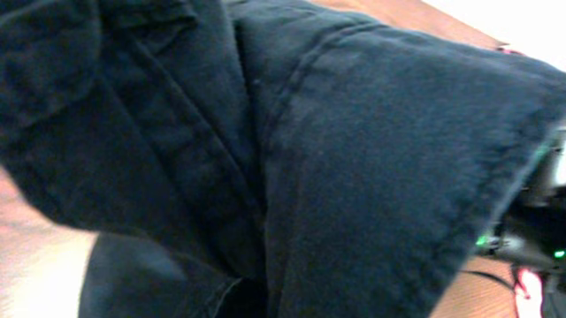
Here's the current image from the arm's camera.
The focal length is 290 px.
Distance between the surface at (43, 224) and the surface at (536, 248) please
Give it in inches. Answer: 15.5 in
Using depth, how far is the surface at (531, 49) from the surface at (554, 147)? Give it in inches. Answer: 20.4 in
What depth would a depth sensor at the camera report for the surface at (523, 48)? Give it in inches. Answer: 22.8 in
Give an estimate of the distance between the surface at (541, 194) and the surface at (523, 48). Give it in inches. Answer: 20.3 in
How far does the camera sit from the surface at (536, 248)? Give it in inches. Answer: 9.3 in
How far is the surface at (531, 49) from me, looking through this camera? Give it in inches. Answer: 22.9 in
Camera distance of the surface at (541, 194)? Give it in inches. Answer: 9.0 in
